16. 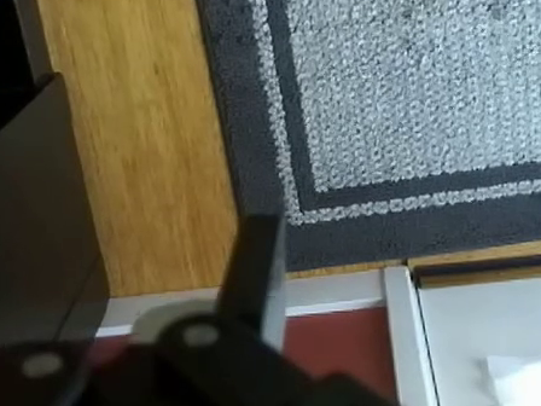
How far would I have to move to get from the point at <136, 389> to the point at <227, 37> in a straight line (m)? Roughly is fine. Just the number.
1.3
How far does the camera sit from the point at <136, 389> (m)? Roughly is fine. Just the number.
0.1
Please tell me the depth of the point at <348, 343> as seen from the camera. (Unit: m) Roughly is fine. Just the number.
1.5
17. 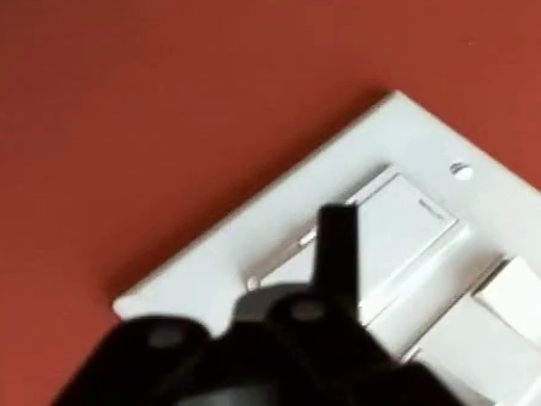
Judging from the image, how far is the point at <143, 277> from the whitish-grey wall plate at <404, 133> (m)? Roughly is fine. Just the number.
0.1
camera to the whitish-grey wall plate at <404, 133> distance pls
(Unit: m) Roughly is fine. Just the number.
0.3
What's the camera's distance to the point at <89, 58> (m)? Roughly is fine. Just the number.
0.3
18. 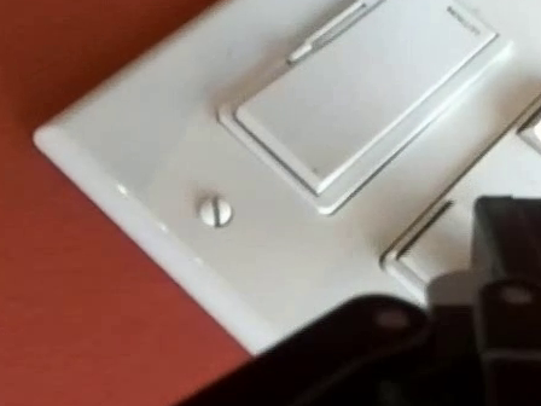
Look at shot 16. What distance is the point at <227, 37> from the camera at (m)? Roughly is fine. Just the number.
1.4
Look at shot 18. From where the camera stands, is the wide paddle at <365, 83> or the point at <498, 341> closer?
point at <498, 341>
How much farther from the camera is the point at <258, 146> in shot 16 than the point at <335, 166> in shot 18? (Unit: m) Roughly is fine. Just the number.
1.3
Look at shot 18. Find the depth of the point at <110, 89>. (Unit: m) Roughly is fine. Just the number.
0.2
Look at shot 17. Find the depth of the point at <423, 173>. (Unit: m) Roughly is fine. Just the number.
0.3
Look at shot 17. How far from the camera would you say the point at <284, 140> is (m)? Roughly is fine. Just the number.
0.3
